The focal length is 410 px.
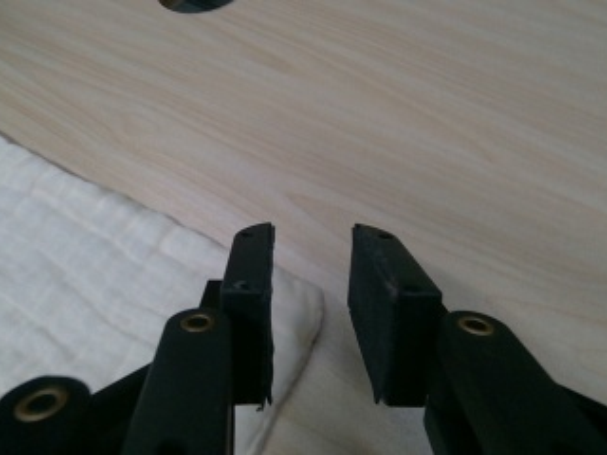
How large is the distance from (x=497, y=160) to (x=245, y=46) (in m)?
0.121

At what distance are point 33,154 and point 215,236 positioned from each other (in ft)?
0.301

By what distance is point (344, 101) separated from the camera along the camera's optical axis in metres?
0.173

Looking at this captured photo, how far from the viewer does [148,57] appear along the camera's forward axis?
191mm

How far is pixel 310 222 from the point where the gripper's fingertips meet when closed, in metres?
0.034

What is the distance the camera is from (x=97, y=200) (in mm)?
152

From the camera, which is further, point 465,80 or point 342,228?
point 465,80

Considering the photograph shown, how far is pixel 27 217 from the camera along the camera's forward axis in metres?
0.150

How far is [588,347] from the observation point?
12.3 centimetres

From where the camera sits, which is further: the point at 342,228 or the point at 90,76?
the point at 90,76

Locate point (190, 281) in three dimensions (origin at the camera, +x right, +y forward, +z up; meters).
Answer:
(-0.038, 0.135, -0.018)

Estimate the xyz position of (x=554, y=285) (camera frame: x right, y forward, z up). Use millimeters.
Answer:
(77, 132, -18)

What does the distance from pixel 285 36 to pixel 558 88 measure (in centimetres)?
11.7

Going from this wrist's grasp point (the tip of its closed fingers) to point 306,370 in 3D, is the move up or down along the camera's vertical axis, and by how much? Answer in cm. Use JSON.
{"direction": "down", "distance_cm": 3.6}

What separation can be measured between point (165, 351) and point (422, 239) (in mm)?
102

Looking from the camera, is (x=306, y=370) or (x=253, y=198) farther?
(x=253, y=198)

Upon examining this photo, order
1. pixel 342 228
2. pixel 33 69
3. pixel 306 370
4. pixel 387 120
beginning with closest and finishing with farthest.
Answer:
pixel 306 370 → pixel 342 228 → pixel 387 120 → pixel 33 69

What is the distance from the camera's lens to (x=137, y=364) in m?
0.123

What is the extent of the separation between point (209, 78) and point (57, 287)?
0.108 m

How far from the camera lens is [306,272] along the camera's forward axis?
0.447 feet

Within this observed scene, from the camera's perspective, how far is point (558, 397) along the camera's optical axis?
0.055 m

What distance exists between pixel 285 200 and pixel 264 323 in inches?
3.28

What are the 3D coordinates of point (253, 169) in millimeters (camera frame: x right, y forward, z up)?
(-19, 157, 22)

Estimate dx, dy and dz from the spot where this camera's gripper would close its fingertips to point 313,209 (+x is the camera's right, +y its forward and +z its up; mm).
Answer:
(4, 35, 13)

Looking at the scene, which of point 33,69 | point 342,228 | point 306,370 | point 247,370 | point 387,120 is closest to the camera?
point 247,370

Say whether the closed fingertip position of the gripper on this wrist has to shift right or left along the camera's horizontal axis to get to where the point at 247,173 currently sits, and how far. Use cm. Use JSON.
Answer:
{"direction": "left", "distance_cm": 2.1}

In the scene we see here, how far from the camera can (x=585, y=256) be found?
137 millimetres
